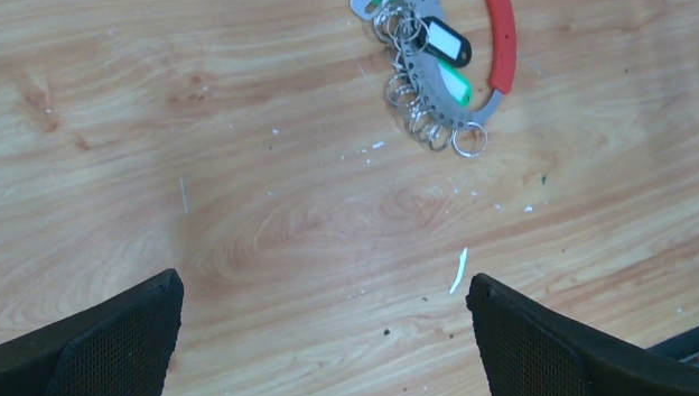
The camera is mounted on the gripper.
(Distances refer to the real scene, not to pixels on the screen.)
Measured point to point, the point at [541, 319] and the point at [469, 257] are 9.8 in apart.
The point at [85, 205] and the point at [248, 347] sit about 5.2 in from each other.
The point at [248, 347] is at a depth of 12.0 in.
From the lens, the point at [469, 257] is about 13.8 in away.
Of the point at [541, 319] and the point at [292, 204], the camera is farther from the point at [292, 204].
